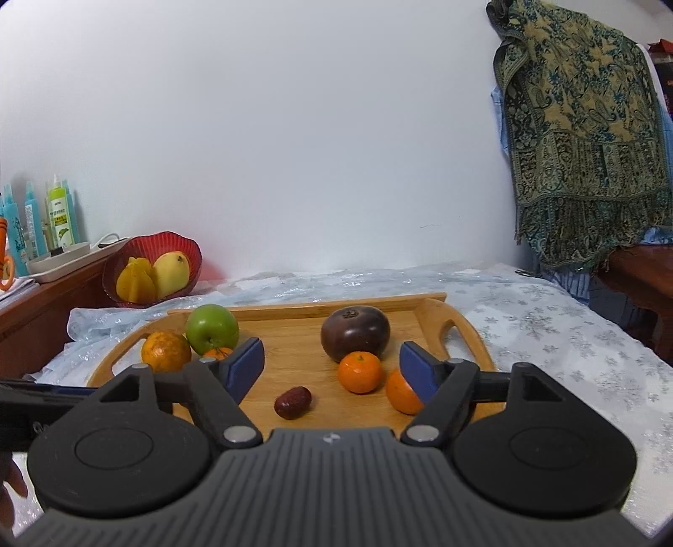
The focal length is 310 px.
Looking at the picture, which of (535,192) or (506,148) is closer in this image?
(535,192)

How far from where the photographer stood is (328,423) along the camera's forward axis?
0.221 m

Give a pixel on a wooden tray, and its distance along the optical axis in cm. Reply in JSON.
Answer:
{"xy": [462, 332], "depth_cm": 27.0}

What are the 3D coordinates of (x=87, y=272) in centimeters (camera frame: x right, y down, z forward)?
(-49.7, 1.0, 49.3)

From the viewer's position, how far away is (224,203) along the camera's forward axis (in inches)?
26.65

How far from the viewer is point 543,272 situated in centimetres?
52.3

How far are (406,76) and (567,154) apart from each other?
15.10 inches

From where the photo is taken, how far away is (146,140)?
63.0cm

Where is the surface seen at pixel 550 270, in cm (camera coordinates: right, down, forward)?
(43.3, 0.6, 51.4)

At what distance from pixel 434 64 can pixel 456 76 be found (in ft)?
0.193

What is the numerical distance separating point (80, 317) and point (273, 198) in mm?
468

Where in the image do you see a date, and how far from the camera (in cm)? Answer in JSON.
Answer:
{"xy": [293, 402], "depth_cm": 22.5}

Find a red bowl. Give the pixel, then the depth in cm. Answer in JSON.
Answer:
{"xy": [154, 248], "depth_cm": 62.9}

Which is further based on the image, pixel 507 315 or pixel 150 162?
pixel 150 162

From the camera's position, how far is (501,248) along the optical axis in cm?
69.1

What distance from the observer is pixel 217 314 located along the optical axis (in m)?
0.310

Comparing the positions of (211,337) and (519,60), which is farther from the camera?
(519,60)

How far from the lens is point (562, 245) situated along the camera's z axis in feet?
1.694

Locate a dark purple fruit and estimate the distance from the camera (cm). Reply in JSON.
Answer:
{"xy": [356, 332], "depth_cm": 27.6}

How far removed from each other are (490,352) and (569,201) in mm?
438

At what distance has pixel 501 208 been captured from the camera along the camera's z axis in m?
0.663
